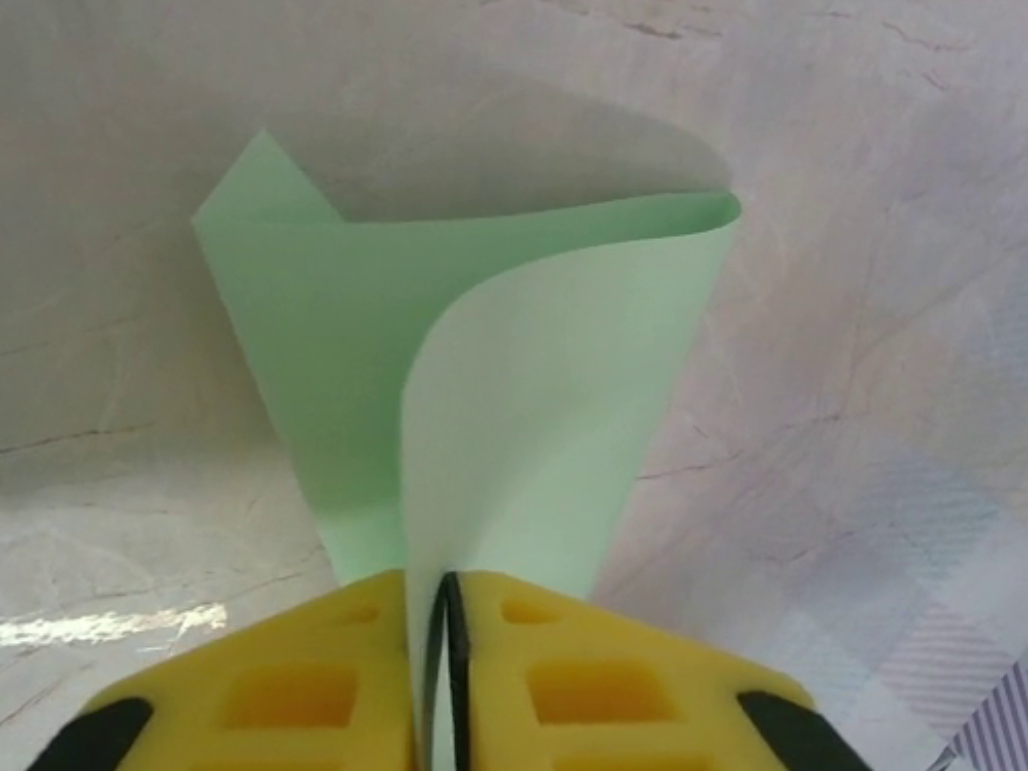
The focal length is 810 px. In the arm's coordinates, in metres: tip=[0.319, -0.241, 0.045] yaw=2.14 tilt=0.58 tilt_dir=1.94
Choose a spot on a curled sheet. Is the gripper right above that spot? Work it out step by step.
Curled sheet: at (467, 375)
Where the gripper would land: (344, 485)
Error right in the image ≈ 0.019 m
Error up in the image ≈ 0.013 m
Image right, in the arm's axes = (cos(yaw), sin(yaw)) = (cos(2.14), sin(2.14)) = (-0.539, 0.842)
Image up, in the arm's axes = (-sin(yaw), cos(yaw)) = (-0.842, -0.539)
Move = error right × image right + error up × image up = 0.019 × (-0.539, 0.842) + 0.013 × (-0.842, -0.539) = (-0.021, 0.009) m
New position = tip + move = (0.319, -0.241) + (-0.021, 0.009) = (0.298, -0.232) m
Distance to move = √((-0.021)² + 0.009²) = 0.023 m
Lined up (within 0.02 m)? 0.023 ≥ 0.02, so no
